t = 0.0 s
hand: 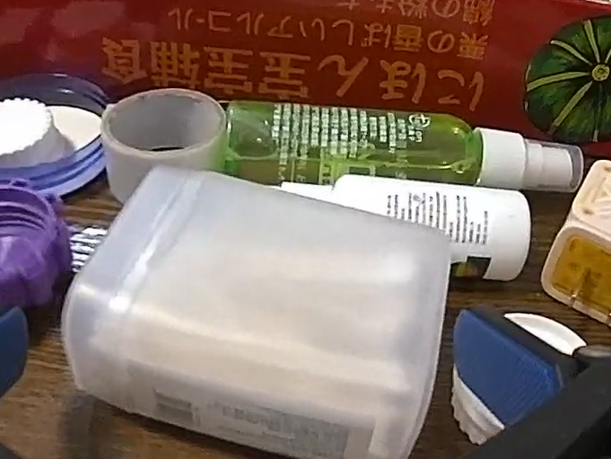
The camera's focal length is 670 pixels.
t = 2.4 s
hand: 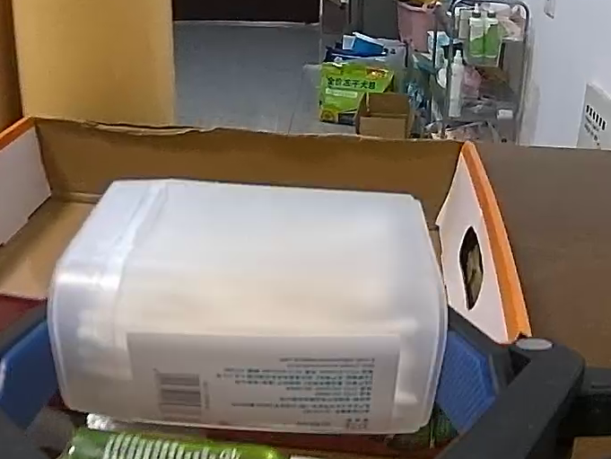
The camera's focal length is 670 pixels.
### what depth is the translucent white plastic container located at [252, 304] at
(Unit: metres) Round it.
0.12

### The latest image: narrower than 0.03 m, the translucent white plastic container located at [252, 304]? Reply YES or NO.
NO

